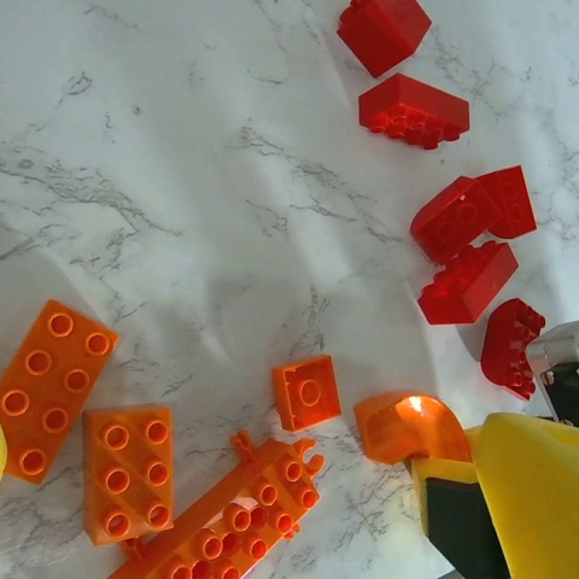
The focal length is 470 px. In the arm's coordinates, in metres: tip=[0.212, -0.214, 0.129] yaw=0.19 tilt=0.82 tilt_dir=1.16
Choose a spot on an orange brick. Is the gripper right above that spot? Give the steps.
Orange brick: pixel (45, 386)
Going straight down, the gripper lands at: (98, 390)
Gap right in the image ≈ -0.021 m
Gap up in the image ≈ 0.003 m
Image right, in the arm's axes = (cos(yaw), sin(yaw)) = (cos(0.19), sin(0.19)) = (0.982, 0.189)
Image up, in the arm's axes = (-sin(yaw), cos(yaw)) = (-0.189, 0.982)
Move = gap right * image right + gap up * image up = -0.021 * (0.982, 0.189) + 0.003 * (-0.189, 0.982) = (-0.021, -0.001) m
Target = tip + move = (0.212, -0.214) + (-0.021, -0.001) = (0.191, -0.215) m
Length of the move = sqrt((-0.021)^2 + (-0.001)^2) = 0.021 m
Lined up (within 0.02 m)? 0.021 >= 0.02, so no
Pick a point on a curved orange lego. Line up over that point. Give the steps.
Curved orange lego: pixel (403, 425)
Going straight down, the gripper lands at: (98, 390)
Gap right in the image ≈ 0.158 m
Gap up in the image ≈ -0.022 m
Image right, in the arm's axes = (cos(yaw), sin(yaw)) = (cos(0.19), sin(0.19)) = (0.982, 0.189)
Image up, in the arm's axes = (-sin(yaw), cos(yaw)) = (-0.189, 0.982)
Move = gap right * image right + gap up * image up = 0.158 * (0.982, 0.189) + (-0.022) * (-0.189, 0.982) = (0.159, 0.008) m
Target = tip + move = (0.212, -0.214) + (0.159, 0.008) = (0.371, -0.206) m
Length of the move = sqrt(0.159^2 + 0.008^2) = 0.159 m
Lined up already (within 0.02 m)? 0.159 >= 0.02, so no
